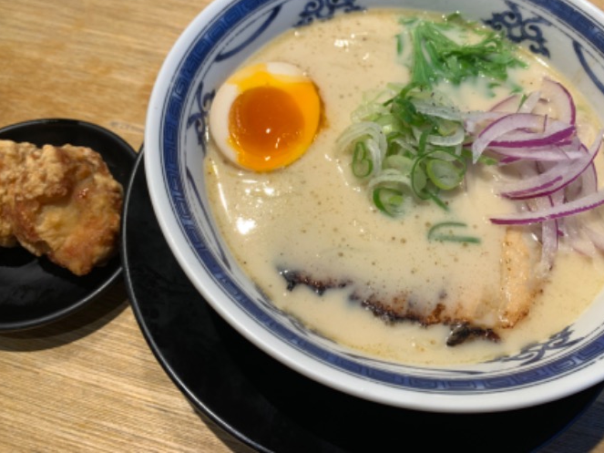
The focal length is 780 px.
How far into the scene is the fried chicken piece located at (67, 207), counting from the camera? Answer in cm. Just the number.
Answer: 29.6
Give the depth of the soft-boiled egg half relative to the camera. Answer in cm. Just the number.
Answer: 30.4
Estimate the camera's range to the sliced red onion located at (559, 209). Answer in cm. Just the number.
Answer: 27.9
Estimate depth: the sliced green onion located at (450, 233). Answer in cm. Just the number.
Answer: 28.6
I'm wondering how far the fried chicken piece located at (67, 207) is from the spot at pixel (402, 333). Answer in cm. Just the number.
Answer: 13.4
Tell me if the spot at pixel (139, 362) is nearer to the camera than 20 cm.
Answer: Nope.
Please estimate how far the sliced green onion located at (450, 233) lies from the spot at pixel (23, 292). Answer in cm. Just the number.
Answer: 16.1
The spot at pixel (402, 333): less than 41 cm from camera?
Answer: Yep.
